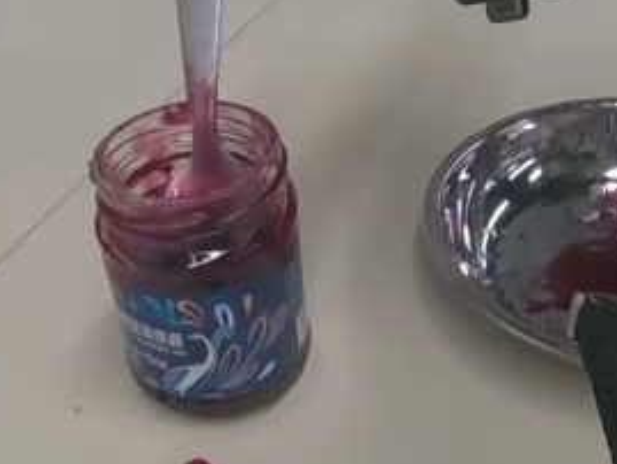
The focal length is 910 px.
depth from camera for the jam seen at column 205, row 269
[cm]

Its depth is about 23.2 centimeters.

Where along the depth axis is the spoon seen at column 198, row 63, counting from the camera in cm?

The depth is 25.6 centimeters.

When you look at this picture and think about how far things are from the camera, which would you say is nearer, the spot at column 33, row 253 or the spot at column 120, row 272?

The spot at column 120, row 272, it seems.

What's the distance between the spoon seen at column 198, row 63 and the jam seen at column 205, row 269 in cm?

Approximately 6.2 centimeters.

